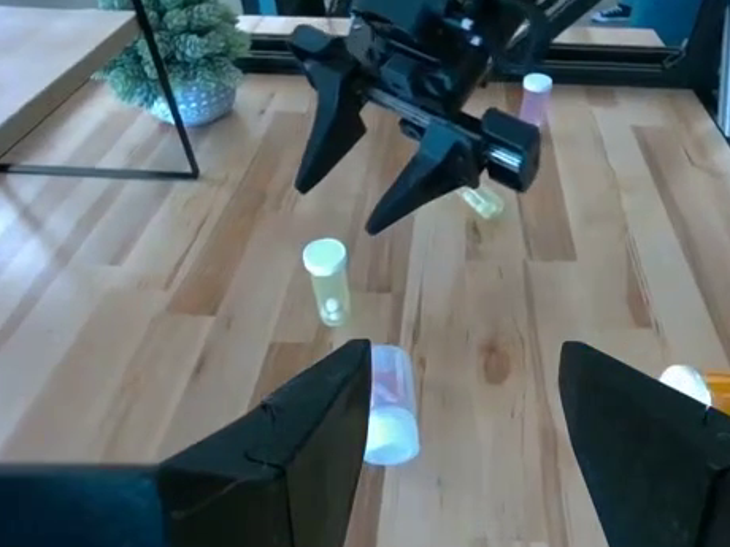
- From the camera's view, to sweep the white cap @ (324, 256) away from the gripper, do you sweep to the right?
- no
- Suppose a check flags an error unless the white cap @ (324, 256) sits left of the gripper from the camera's view. Would the check pass?
- yes
